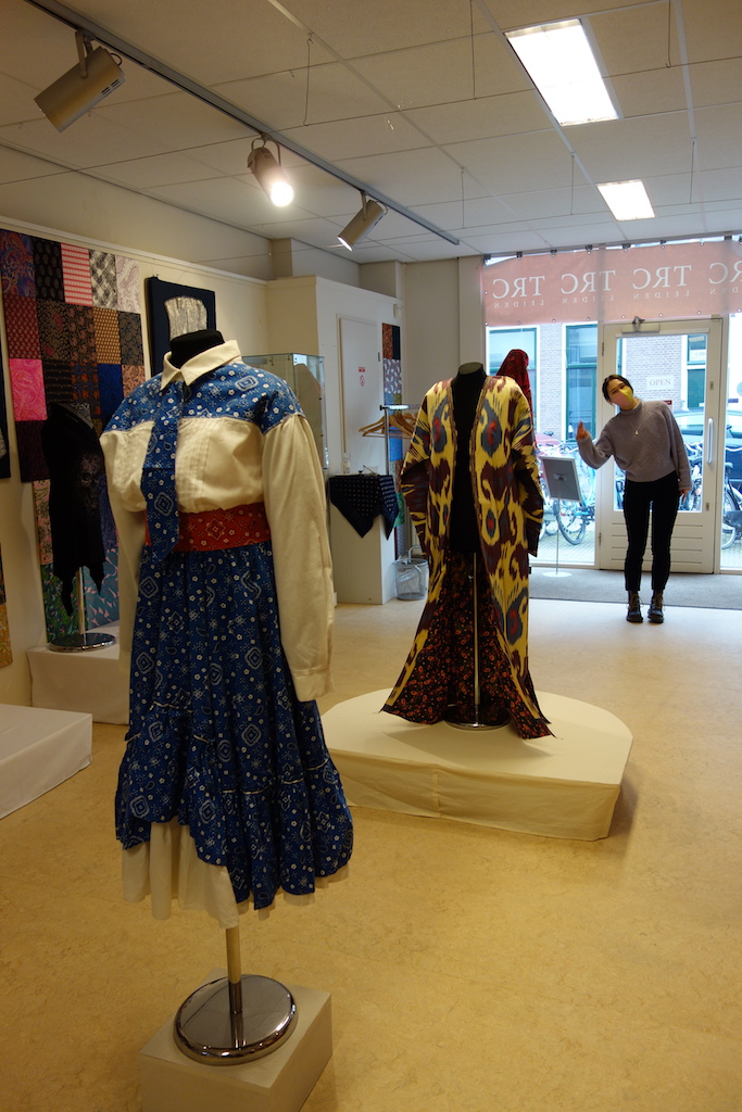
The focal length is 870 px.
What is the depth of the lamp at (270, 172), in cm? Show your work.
Opposite edges: (257, 139), (281, 207)
Actual size ≈ 32.7 cm
Size in the image = √((281 - 257)² + (207 - 139)²) = 72 px
Depth = focal length × actual size / size in the image = 870 × 32.7 / 72 = 395.1 cm
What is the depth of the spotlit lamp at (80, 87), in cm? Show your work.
Opposite edges: (106, 49), (52, 125)
Actual size ≈ 30.4 cm
Size in the image = √((106 - 52)² + (125 - 49)²) = 93 px
Depth = focal length × actual size / size in the image = 870 × 30.4 / 93 = 284.4 cm
